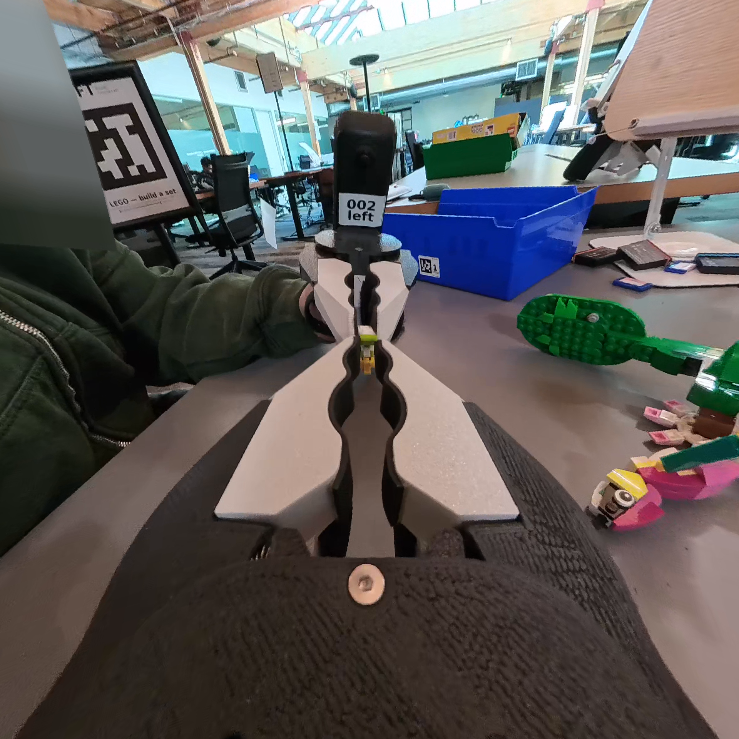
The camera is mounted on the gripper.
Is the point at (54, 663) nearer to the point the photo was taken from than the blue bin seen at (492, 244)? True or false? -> True.
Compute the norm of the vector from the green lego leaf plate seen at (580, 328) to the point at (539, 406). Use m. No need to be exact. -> 0.08 metres.
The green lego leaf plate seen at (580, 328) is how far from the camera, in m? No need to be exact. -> 0.26 metres.
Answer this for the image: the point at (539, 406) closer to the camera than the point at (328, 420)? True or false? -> False.
